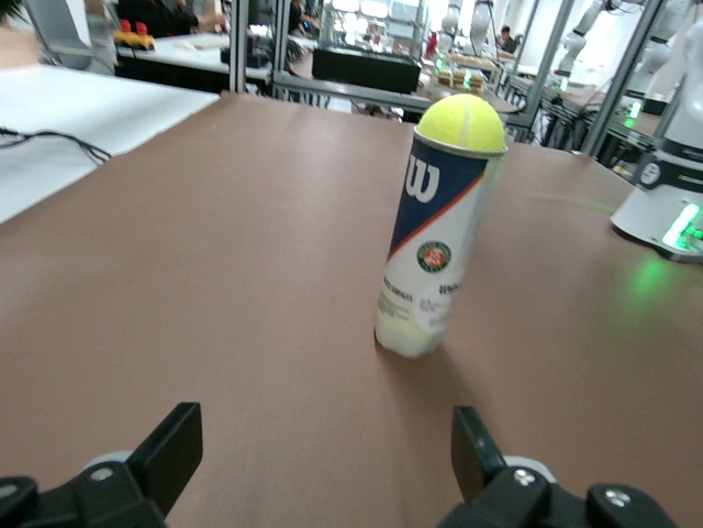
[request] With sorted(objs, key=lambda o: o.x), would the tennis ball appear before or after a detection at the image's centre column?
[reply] after
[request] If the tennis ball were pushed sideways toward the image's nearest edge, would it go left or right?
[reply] right
